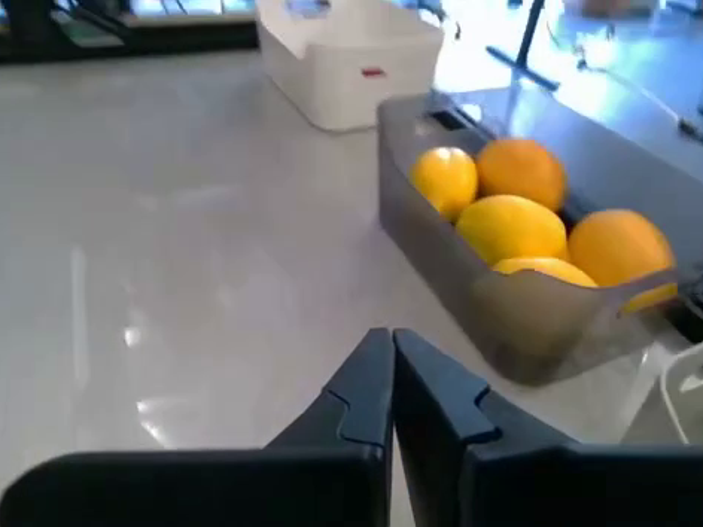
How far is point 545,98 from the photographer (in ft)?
1.16

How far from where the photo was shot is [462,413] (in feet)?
0.22

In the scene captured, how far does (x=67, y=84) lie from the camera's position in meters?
0.51

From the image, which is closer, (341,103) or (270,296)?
(270,296)

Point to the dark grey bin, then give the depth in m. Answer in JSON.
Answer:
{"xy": [539, 332], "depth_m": 0.233}

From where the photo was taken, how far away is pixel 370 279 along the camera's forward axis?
0.31 metres

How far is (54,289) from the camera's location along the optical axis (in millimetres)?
285

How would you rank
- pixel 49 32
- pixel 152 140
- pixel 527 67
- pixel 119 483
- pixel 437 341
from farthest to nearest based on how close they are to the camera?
pixel 527 67, pixel 49 32, pixel 152 140, pixel 437 341, pixel 119 483

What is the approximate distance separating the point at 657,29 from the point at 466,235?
5.05 meters

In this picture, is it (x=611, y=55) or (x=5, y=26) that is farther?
(x=611, y=55)

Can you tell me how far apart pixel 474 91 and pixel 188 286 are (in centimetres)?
24.8

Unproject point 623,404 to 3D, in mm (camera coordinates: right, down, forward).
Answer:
(142, 74, 252)

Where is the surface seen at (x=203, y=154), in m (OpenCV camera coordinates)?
(-0.127, -0.094, 0.415)

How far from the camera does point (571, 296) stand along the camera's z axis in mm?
211

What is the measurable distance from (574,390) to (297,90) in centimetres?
36.1

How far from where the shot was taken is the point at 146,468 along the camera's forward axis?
3.4 cm

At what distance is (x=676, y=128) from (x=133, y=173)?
3.08 metres

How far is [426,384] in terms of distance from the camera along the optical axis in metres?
0.08
